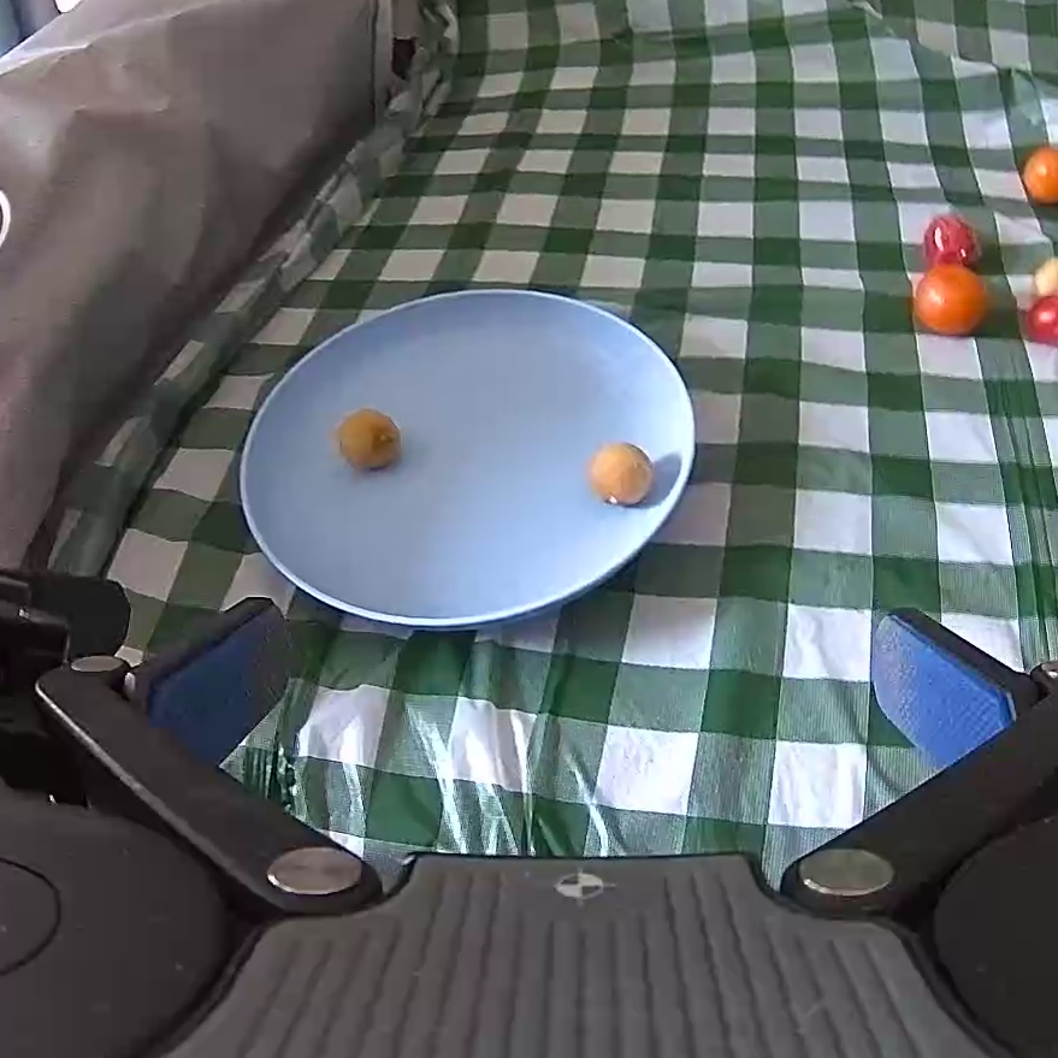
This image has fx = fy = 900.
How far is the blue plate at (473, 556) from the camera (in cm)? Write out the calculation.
Actual size ≈ 19.8 cm
Edge pixels: (243, 512), (692, 412)
Size in pixels = sqrt((692 - 243)^2 + (512 - 412)^2) = 460 px
Depth = focal length * actual size / size in pixels = 900 * 19.8 / 460 = 38.7 cm
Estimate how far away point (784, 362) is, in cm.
43.9
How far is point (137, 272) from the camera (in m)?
0.443
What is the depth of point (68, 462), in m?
0.407
